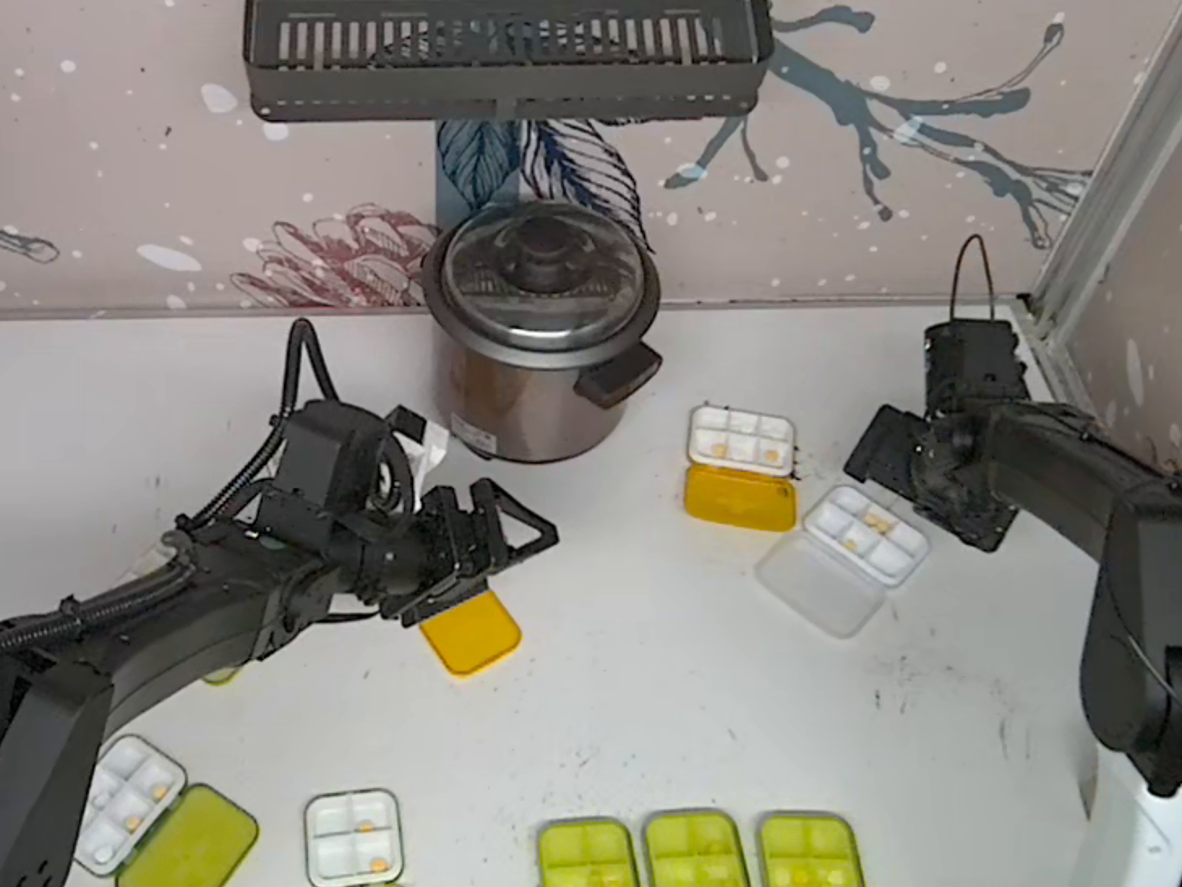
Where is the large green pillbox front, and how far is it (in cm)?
(699, 884), 85.2 cm
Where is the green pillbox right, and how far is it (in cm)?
(813, 876), 85.6 cm
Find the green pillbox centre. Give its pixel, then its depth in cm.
(589, 866), 85.4 cm
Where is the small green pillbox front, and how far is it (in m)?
(354, 839), 0.876 m
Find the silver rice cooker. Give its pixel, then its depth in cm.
(543, 313), 99.0 cm
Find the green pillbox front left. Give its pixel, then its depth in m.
(172, 847), 0.878 m
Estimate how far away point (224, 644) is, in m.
0.644
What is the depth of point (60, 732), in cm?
48.4
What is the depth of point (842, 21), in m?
1.037
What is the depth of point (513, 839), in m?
0.884
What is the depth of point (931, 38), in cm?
103.9
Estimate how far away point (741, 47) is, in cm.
94.1
